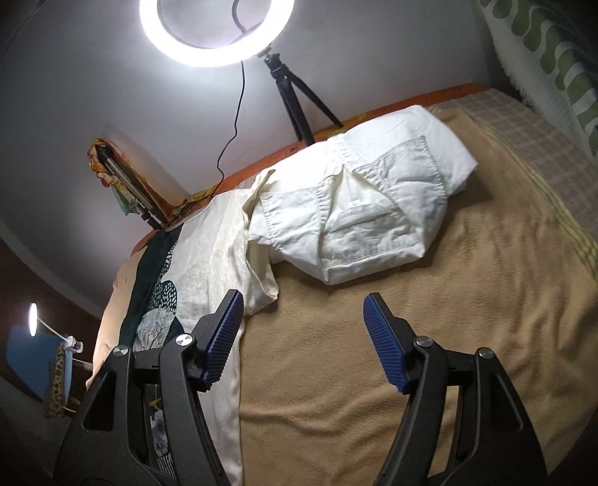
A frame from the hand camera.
Of the two, the folded white garment @ x=355, y=209 and the tripod @ x=295, y=100, the farther is the tripod.
The tan blanket @ x=336, y=374 has a depth from the camera of 16.3 centimeters.
The nearer to the camera, of the spot at x=195, y=228 and the spot at x=434, y=285, is the spot at x=434, y=285.
Looking at the spot at x=197, y=306 and the spot at x=333, y=331, what sits nearer the lens is the spot at x=333, y=331.
Measured point to point, the tripod @ x=295, y=100 and the tan blanket @ x=336, y=374 are 39.4 centimeters apart.
Looking at the spot at x=158, y=276 and the spot at x=312, y=284, what sits nearer the lens is the spot at x=312, y=284.
The camera's distance to the spot at x=151, y=300 comes out to 38.1 centimeters.
